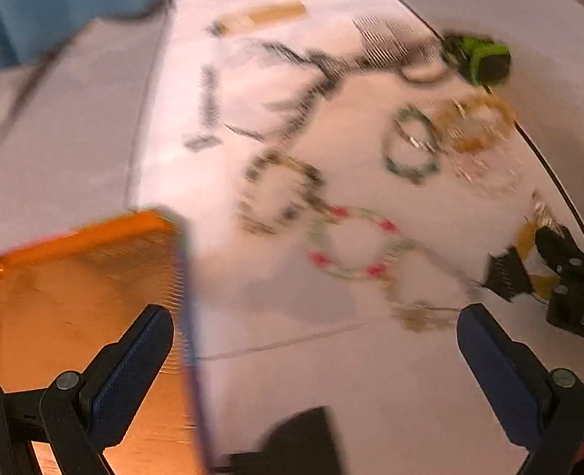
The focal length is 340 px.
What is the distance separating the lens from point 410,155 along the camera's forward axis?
226mm

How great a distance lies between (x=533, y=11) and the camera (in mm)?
305

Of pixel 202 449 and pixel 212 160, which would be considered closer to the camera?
pixel 202 449

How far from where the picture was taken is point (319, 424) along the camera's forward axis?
0.522 ft

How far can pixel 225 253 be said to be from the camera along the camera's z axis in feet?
0.707

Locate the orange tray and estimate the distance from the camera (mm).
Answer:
[69,286], 225 mm

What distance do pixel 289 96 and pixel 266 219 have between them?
0.401 ft

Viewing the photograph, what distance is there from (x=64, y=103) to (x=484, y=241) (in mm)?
504

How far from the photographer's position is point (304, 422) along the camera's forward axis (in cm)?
16.1

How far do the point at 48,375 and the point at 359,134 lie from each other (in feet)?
0.996

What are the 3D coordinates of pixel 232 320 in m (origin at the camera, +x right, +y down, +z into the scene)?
(-0.035, 0.049, 0.194)

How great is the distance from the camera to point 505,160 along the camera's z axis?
210 millimetres

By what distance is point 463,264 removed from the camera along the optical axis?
7.24 inches

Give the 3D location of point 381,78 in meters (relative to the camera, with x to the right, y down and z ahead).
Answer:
(0.078, -0.140, 0.270)

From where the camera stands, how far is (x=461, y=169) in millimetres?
213

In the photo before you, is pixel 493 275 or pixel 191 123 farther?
pixel 191 123

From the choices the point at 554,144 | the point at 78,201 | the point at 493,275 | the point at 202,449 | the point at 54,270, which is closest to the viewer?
the point at 202,449
